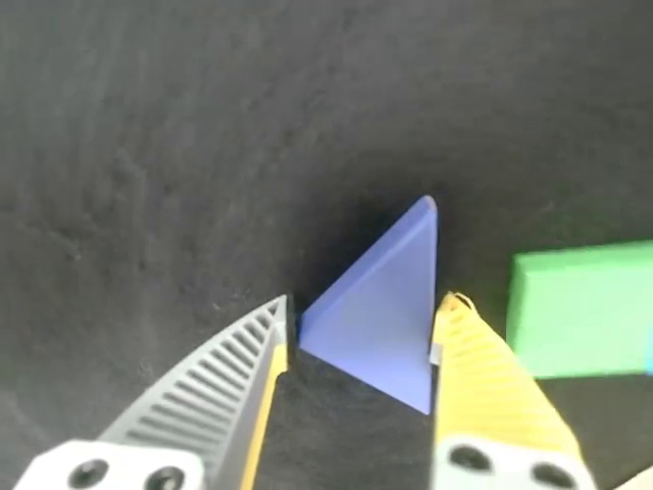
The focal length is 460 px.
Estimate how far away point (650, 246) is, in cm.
10.8
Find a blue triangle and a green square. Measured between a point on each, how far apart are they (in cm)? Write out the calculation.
Blue triangle: at (386, 339), depth ≈ 11.7 cm
Green square: at (582, 301), depth ≈ 11.4 cm
Offset across the image ≈ 4.8 cm
Depth offset = 11.7 − 11.4 = 0.3 cm
Straight-line distance = √(offset across the image² + depth offset²) = √(4.8² + 0.3²) = 4.8 cm
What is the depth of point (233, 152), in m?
0.094
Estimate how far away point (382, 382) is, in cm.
12.7
